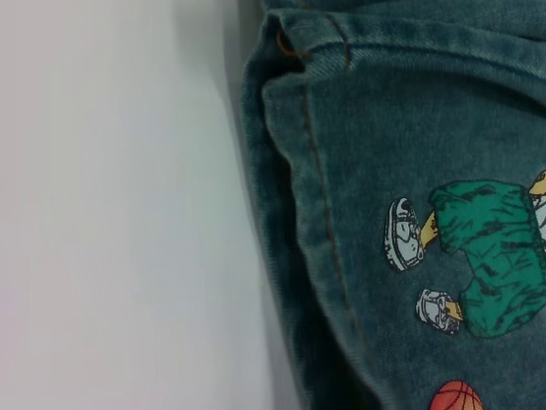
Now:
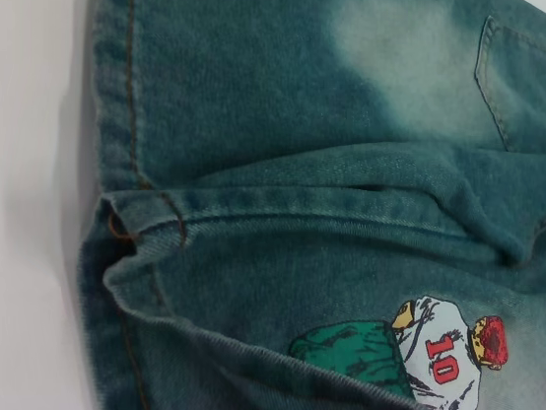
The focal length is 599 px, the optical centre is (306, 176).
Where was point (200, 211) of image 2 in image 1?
[364, 36]
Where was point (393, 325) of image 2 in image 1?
[531, 191]
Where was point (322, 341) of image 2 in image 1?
[462, 194]
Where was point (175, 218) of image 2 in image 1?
[341, 40]
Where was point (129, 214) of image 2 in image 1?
[298, 31]
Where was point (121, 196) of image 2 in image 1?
[290, 13]
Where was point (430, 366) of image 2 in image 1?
out of view
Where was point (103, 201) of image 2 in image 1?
[271, 17]
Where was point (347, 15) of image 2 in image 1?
out of view
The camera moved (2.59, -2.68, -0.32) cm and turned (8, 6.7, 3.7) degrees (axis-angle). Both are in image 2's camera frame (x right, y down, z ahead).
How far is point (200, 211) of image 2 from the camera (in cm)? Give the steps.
Match in image 1: (364, 36)
Lens distortion: small
Without the rotation = (364, 36) rotated by (-8, -6.7, -3.7) degrees = (287, 121)
Disparity in y = 121 - 211 = -90 px
Pixels from centre = 121 - 176 = -55 px
Depth = (focal length · move down - pixels from centre · move ahead) / disparity = (599 · (-2.68) - (-55) · (-0.32)) / (-90) = (-1605.32 - 17.6) / (-90) = -1622.92 / (-90) = 18.0 cm
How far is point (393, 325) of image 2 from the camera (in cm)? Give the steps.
Match in image 1: (531, 191)
Lens distortion: small
Without the rotation = (531, 191) rotated by (-8, -6.7, -3.7) degrees = (459, 261)
Disparity in x = 459 - 393 = 66 px
Pixels from centre = 459 - 306 = 153 px
Depth = (focal length · move right - pixels from centre · move ahead) / disparity = (599 · 2.59 - 153 · (-0.32)) / 66 = (1551.41 - (-48.96)) / 66 = 1600.37 / 66 = 24.2 cm
